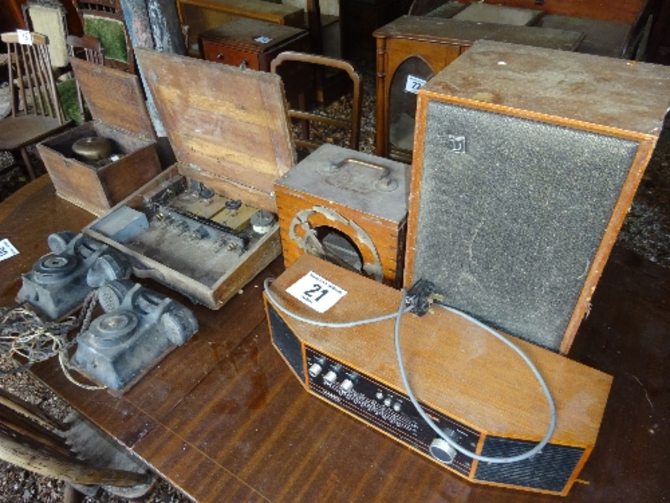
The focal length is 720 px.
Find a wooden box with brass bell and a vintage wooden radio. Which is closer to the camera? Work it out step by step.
Wooden box with brass bell: at (103, 141), depth ≈ 169.0 cm
Vintage wooden radio: at (436, 381), depth ≈ 106.9 cm
Compare the depths: 106.9 < 169.0
Closer to the camera: vintage wooden radio
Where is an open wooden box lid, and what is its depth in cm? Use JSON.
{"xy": [221, 117], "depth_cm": 146.8}
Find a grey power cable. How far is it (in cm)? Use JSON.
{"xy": [405, 378], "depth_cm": 106.1}
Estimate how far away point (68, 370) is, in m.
1.27
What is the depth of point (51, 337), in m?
1.30
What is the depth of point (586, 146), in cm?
94.5
